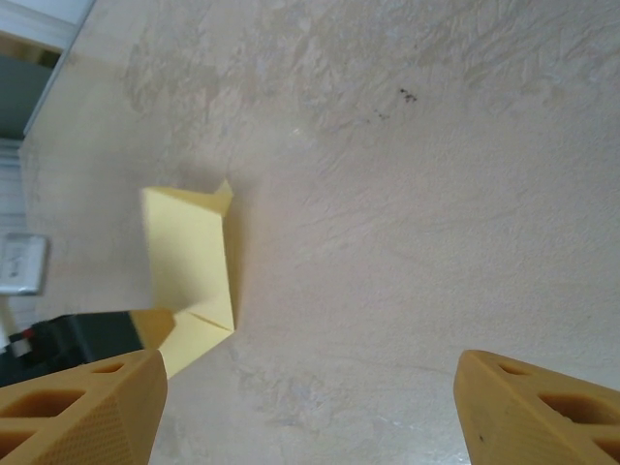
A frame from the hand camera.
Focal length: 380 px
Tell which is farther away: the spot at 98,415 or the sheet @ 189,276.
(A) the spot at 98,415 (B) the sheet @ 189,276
B
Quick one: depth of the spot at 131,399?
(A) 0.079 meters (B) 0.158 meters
A
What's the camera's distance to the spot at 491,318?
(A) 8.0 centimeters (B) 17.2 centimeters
B
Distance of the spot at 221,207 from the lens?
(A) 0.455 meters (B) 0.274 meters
B
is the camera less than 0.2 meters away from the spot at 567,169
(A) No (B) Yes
B
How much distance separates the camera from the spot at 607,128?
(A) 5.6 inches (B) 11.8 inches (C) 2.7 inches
A
